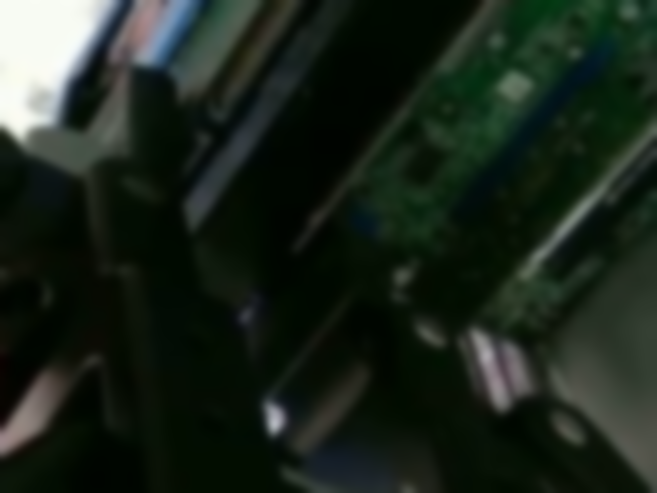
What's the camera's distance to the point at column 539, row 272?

Roughly 0.528 m.

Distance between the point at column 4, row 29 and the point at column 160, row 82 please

Roughly 0.171 m.

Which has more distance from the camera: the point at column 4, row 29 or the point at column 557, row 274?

The point at column 557, row 274.

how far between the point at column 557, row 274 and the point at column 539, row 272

Roughly 0.009 m.

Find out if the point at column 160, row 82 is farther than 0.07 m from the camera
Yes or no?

Yes.

